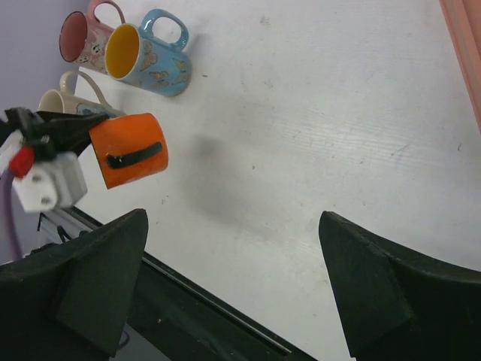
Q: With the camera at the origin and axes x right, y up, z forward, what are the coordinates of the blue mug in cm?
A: (-13.2, 17.3, 44.3)
